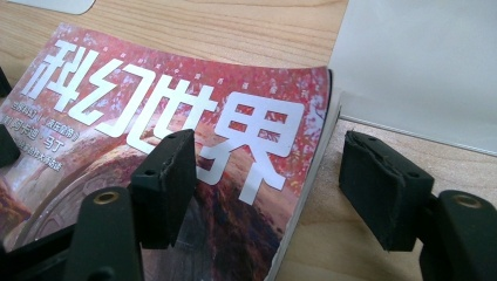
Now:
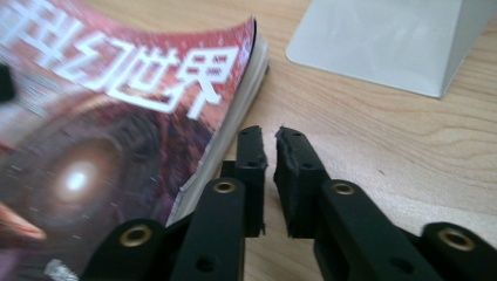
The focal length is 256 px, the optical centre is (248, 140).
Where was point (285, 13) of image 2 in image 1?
[314, 36]
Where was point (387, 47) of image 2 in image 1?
[462, 83]
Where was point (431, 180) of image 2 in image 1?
out of view
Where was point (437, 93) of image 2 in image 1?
out of view
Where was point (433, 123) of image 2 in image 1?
out of view
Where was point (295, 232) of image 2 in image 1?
on the gripper
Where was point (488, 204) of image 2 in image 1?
out of view
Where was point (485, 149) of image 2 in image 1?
out of view
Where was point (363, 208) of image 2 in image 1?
on the gripper
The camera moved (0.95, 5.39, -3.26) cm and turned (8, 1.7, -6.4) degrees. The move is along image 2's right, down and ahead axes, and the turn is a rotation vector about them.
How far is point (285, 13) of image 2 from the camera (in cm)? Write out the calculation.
In image 1: (314, 36)
Lens distortion: small
Without the rotation = (314, 36) rotated by (-8, -1.7, 6.4) degrees = (312, 83)
Disparity in y = 83 − 13 = 70 px
Pixels from centre = 83 − 140 = -57 px
Depth = (focal length × move down − pixels from centre × move ahead) ÷ disparity = (256 × 5.39 − (-57) × (-3.26)) ÷ 70 = (1379.84 − 185.82) ÷ 70 = 1194.02 ÷ 70 = 17.1 cm
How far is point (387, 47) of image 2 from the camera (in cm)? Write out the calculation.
In image 1: (462, 83)
Lens distortion: small
Without the rotation = (462, 83) rotated by (-8, -1.7, 6.4) degrees = (449, 143)
Disparity in y = 143 − 47 = 96 px
Pixels from centre = 143 − 140 = 3 px
Depth = (focal length × move down − pixels from centre × move ahead) ÷ disparity = (256 × 5.39 − 3 × (-3.26)) ÷ 96 = (1379.84 − (-9.78)) ÷ 96 = 1389.62 ÷ 96 = 14.5 cm
